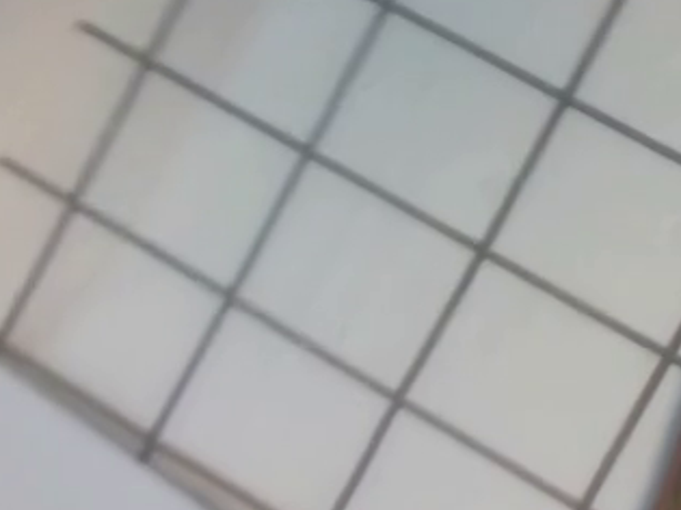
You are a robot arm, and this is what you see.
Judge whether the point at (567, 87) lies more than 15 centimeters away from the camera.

yep

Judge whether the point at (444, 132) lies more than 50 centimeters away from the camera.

nope

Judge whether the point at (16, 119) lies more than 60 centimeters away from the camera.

nope

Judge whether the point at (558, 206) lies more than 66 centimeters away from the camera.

nope

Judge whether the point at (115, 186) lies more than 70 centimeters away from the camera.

nope

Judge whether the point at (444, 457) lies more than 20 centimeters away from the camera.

yep

